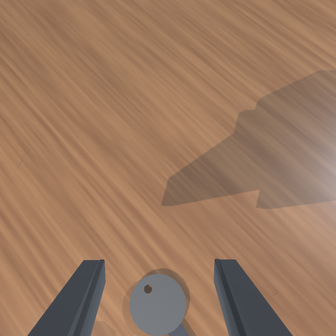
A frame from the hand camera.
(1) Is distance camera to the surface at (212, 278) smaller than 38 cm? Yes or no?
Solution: yes
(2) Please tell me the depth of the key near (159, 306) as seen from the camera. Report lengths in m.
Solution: about 0.149 m
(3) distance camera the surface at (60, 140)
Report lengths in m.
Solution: about 0.184 m
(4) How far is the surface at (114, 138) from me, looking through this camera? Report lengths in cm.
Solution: about 18.4 cm
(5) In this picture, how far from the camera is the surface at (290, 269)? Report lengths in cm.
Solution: about 15.7 cm
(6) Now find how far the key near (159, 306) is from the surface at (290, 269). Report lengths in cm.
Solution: about 6.8 cm
